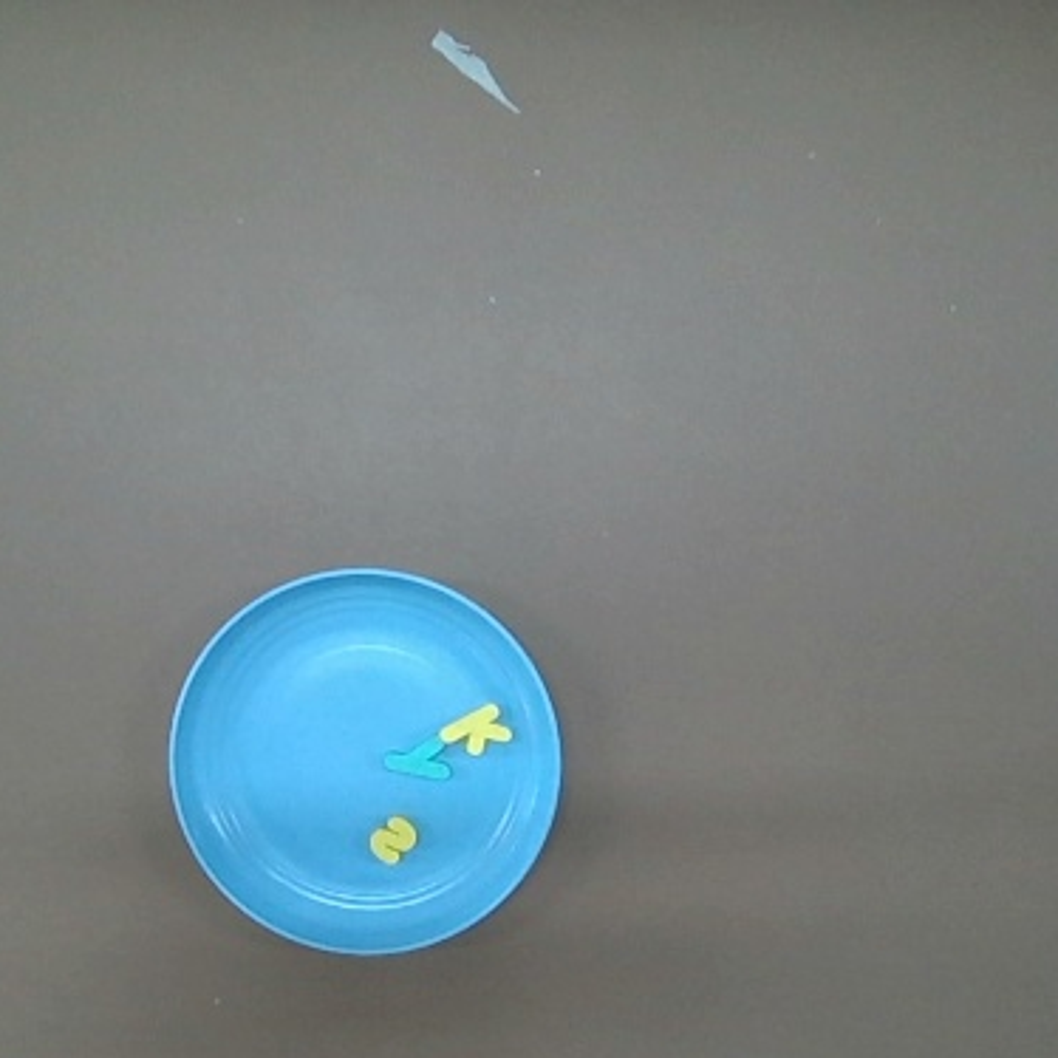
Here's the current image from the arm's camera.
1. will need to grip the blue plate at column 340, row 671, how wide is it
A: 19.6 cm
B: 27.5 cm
A
